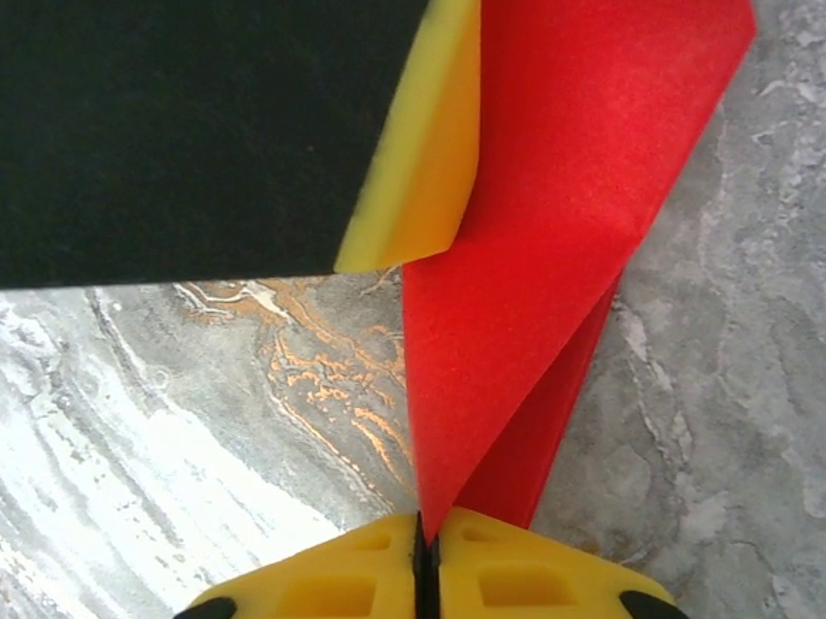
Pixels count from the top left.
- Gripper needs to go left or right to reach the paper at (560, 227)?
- Right for the paper at (560, 227).
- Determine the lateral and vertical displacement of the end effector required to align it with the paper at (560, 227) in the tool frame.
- You'd move 21 mm to the right and 49 mm up.
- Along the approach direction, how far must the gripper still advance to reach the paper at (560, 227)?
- Estimated 17 mm.
